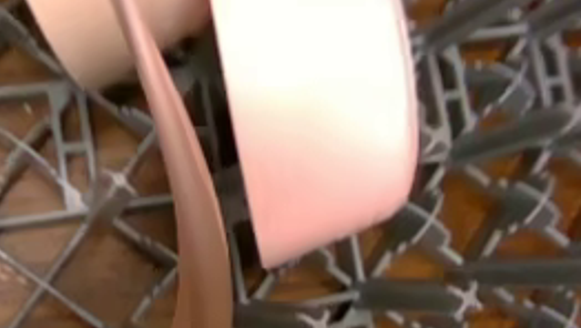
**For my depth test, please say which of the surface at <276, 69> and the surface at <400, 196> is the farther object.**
the surface at <400, 196>

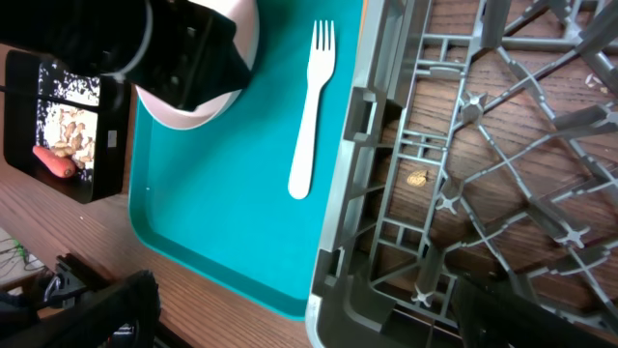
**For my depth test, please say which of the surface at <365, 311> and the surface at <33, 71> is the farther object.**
the surface at <33, 71>

